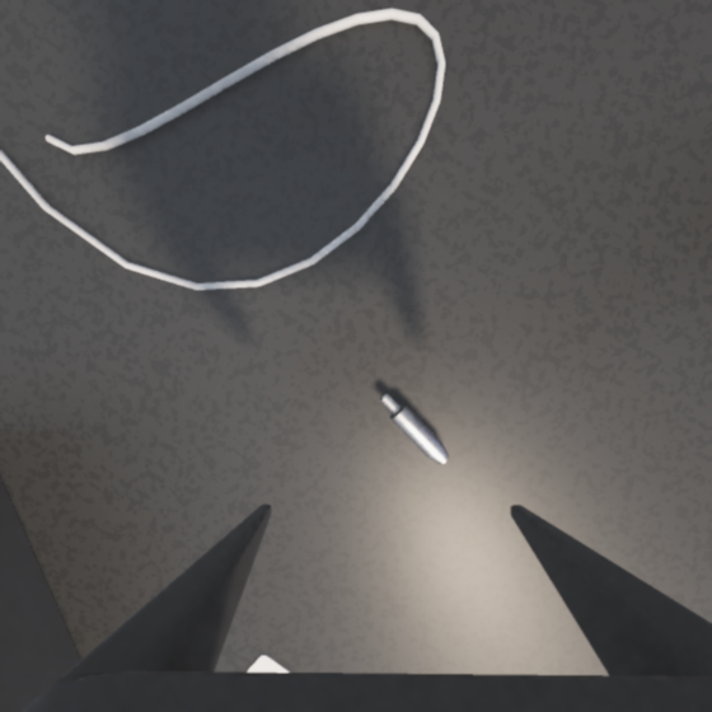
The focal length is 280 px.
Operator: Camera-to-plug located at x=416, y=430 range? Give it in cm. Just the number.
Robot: 14.1
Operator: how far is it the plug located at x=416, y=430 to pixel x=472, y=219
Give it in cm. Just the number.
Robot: 10.7
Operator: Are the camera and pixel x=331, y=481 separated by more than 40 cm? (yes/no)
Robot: No.
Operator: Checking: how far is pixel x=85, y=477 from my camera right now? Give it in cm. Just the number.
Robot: 16.0
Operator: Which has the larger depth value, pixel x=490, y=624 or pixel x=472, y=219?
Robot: pixel x=490, y=624
